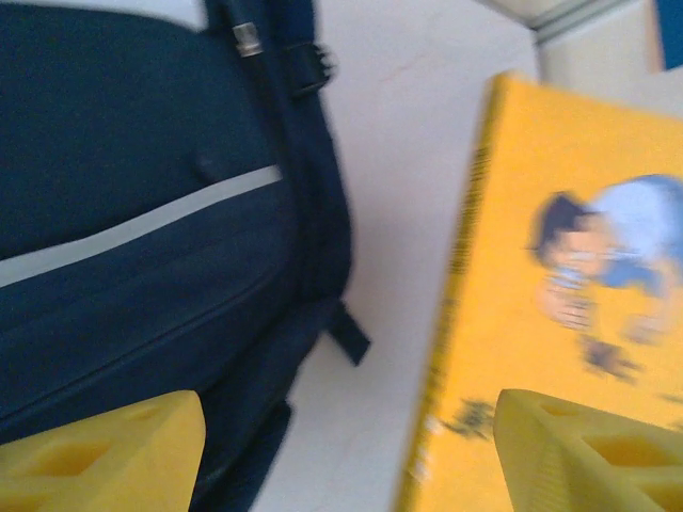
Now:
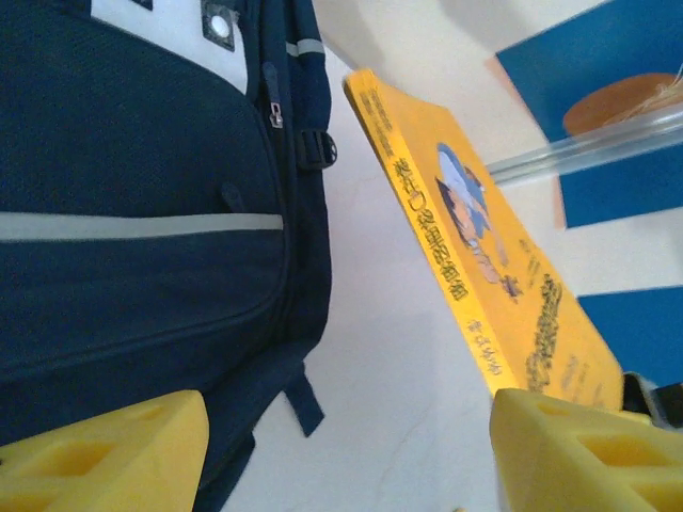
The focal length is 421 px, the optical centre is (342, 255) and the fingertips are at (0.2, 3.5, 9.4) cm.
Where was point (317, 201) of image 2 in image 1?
[319, 129]
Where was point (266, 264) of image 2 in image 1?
[264, 225]
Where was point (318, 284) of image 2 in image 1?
[338, 226]
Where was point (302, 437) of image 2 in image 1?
[351, 367]
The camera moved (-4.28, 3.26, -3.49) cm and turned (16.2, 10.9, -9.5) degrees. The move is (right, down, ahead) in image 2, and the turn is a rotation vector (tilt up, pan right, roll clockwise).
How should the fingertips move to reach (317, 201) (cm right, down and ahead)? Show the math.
Same point in image 1: (319, 129)
Lens distortion: small
Corrected for the turn = (319, 129) rotated by (-16.2, -10.9, 9.5) degrees = (251, 241)
Parallax in x = 251 - 317 = -66 px
Pixels from centre = 251 - 342 = -91 px
Depth = (focal length × move right - pixels from centre × move ahead) / parallax = (421 × (-4.28) - (-91) × (-3.49)) / (-66) = (-1801.88 - 317.59) / (-66) = -2119.47 / (-66) = 32.1 cm
Right of the camera = (x - centre x) × depth / focal length = (317 - 342) × 32.1 / 421 = -1.9 cm
Down from the camera = (y - centre y) × depth / focal length = (201 - 255) × 32.1 / 421 = -4.1 cm
Offset = (right, down, depth) - fingertips = (-1.9, -4.1, 32.1) - (0.2, 3.5, 9.4) = (-2.1, -7.6, 22.7) cm
Would closing now pinch that exact spot? no
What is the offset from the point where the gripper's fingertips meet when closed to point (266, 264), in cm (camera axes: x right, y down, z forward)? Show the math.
Same point in image 1: (264, 225)
Lens distortion: small
Corrected for the turn = (264, 225) rotated by (-16.2, -10.9, 9.5) degrees = (171, 326)
Parallax in x = 171 - 266 = -95 px
Pixels from centre = 171 - 342 = -171 px
Depth = (focal length × move right - pixels from centre × move ahead) / parallax = (421 × (-4.28) - (-171) × (-3.49)) / (-95) = (-1801.88 - 596.79) / (-95) = -2398.67 / (-95) = 25.2 cm
Right of the camera = (x - centre x) × depth / focal length = (266 - 342) × 25.2 / 421 = -4.5 cm
Down from the camera = (y - centre y) × depth / focal length = (264 - 255) × 25.2 / 421 = 0.5 cm
Offset = (right, down, depth) - fingertips = (-4.5, 0.5, 25.2) - (0.2, 3.5, 9.4) = (-4.7, -3.0, 15.8) cm
Would closing now pinch that exact spot? no
